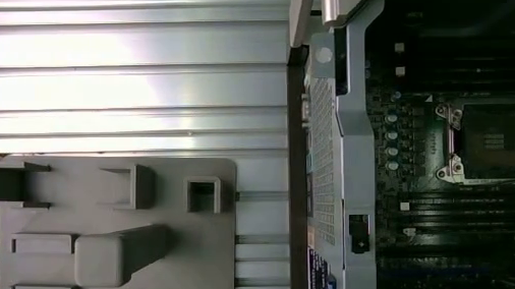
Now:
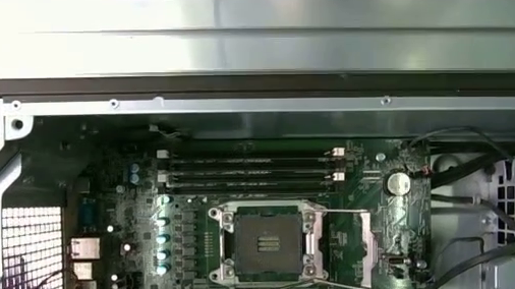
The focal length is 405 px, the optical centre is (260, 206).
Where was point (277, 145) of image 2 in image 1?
[502, 43]
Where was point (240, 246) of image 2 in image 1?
[467, 144]
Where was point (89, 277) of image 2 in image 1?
hidden
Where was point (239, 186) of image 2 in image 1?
[466, 84]
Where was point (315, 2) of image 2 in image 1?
out of view
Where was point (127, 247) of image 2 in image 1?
hidden
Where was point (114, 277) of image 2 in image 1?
hidden
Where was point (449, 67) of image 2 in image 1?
out of view
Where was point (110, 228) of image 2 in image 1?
hidden
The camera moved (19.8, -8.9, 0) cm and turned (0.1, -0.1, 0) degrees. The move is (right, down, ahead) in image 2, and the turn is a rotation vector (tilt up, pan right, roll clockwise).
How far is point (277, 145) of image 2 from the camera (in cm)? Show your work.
In image 1: (502, 43)
Lens distortion: small
Corrected for the turn = (502, 43) rotated by (-0.1, 0.1, 0) degrees = (503, 44)
Parallax in x = 503 - 277 = 226 px
Pixels from centre = 503 - 260 = 243 px
Depth = (focal length * move right - pixels from centre * move ahead) / parallax = (405 * 19.8 - 243 * 0) / 226 = (8019 - 0) / 226 = 8019 / 226 = 35.5 cm
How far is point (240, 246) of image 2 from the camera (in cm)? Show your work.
In image 1: (467, 144)
Lens distortion: small
Corrected for the turn = (467, 144) rotated by (-0.1, 0.1, 0) degrees = (468, 145)
Parallax in x = 468 - 240 = 228 px
Pixels from centre = 468 - 260 = 208 px
Depth = (focal length * move right - pixels from centre * move ahead) / parallax = (405 * 19.8 - 208 * 0) / 228 = (8019 - 0) / 228 = 8019 / 228 = 35.2 cm
